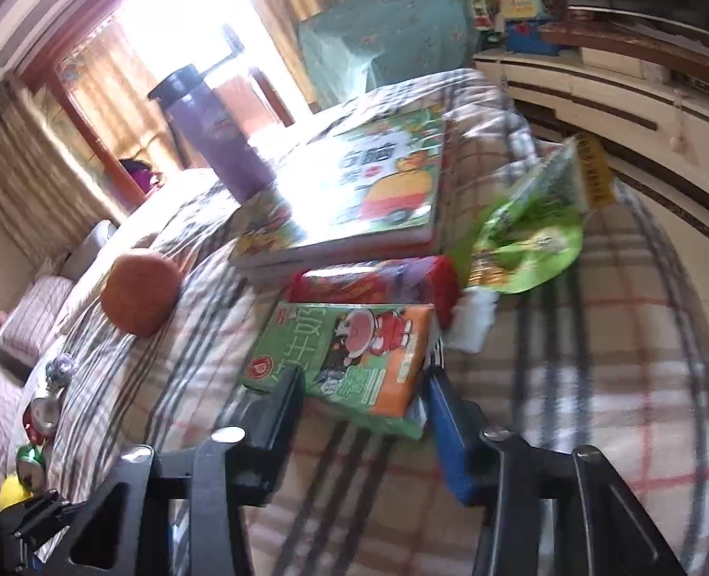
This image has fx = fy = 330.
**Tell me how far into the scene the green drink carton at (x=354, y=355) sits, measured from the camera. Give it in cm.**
~12.0cm

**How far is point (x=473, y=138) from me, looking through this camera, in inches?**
~9.5in

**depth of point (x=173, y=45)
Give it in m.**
~2.301m

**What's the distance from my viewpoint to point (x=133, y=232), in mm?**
~1446mm

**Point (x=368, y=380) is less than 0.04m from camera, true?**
no

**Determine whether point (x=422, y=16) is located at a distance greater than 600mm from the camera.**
yes

